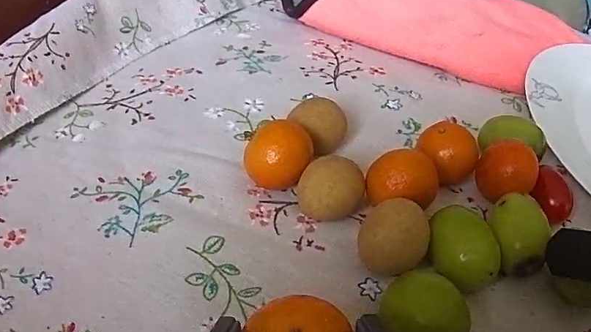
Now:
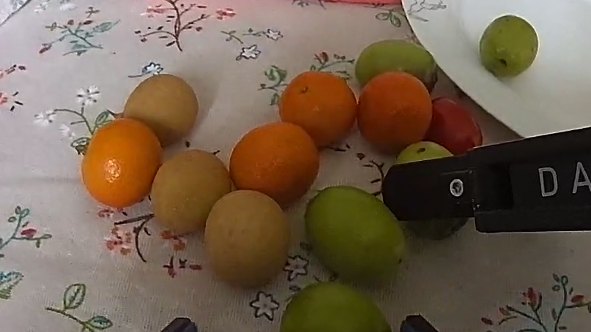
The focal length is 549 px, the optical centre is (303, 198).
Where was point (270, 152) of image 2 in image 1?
[401, 169]
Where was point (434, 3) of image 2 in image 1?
[552, 95]
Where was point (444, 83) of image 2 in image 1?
[550, 158]
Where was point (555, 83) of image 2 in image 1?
out of view
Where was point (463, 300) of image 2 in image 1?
[533, 324]
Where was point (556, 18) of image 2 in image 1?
out of view
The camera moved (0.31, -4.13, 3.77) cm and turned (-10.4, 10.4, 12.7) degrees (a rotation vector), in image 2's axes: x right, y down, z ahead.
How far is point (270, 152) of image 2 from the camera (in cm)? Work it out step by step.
In image 1: (401, 169)
Lens distortion: small
Corrected for the turn = (401, 169) rotated by (10.4, -10.4, -12.7) degrees = (282, 58)
Disparity in y = 58 - 152 = -94 px
Pixels from centre = 58 - 198 = -140 px
Depth = (focal length * move down - pixels from centre * move ahead) / disparity = (549 * (-4.13) - (-140) * 3.77) / (-94) = (-2267.37 - (-527.8)) / (-94) = -1739.57 / (-94) = 18.5 cm
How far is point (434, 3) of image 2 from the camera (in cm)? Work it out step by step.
In image 1: (552, 95)
Lens distortion: too large to triangulate
Estimated depth: about 26.7 cm
